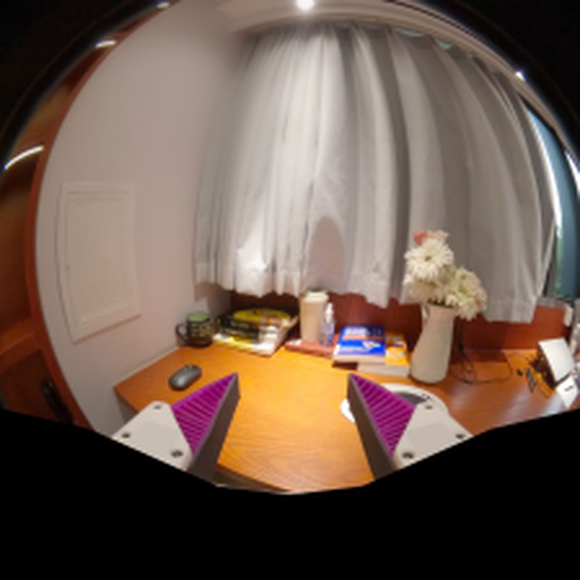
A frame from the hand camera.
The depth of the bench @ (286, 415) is 424 millimetres.
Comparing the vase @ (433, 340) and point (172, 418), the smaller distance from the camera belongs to point (172, 418).
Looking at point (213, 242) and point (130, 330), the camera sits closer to point (130, 330).
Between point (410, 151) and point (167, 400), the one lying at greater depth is point (410, 151).
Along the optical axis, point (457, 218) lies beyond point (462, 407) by 197 millimetres.
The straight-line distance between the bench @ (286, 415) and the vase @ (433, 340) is 408 millimetres.
